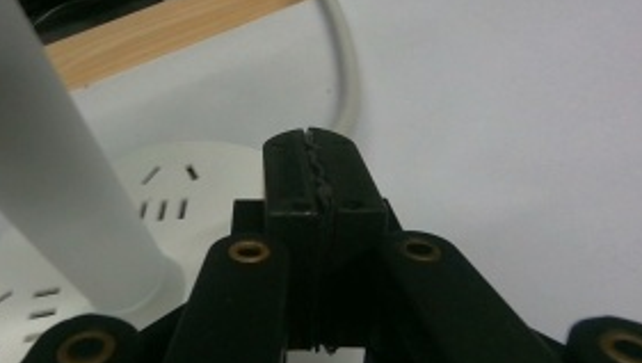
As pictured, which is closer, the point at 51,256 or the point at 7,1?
the point at 7,1

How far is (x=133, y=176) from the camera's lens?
0.154 metres

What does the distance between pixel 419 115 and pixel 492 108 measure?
0.091 ft

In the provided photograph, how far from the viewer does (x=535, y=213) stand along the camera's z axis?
0.169 m

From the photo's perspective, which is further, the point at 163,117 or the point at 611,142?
the point at 163,117

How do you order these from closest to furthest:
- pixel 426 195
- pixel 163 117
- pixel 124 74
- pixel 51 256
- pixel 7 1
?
pixel 7 1 < pixel 51 256 < pixel 426 195 < pixel 163 117 < pixel 124 74

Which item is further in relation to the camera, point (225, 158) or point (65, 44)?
point (65, 44)

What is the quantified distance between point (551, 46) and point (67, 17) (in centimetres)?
174.8

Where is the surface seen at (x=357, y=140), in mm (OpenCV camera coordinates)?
(14, -16, 198)

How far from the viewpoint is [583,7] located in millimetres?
236

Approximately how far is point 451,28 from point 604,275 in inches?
5.16

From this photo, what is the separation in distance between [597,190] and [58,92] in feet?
0.538

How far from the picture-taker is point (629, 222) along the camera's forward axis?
0.540 feet

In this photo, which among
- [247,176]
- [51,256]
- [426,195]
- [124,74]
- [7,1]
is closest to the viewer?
[7,1]

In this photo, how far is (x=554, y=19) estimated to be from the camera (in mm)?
234

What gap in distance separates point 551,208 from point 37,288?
15.8cm

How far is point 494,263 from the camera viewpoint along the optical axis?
15.9 centimetres

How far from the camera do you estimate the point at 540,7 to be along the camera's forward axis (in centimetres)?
24.0

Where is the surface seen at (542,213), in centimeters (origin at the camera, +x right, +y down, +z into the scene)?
(7.0, 1.0, 16.9)

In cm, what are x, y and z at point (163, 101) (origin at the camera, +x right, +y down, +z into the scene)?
(-7.5, -3.8, 22.7)

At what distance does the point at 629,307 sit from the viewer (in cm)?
14.8

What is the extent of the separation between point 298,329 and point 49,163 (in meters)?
0.051

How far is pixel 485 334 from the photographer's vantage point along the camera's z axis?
0.184 ft
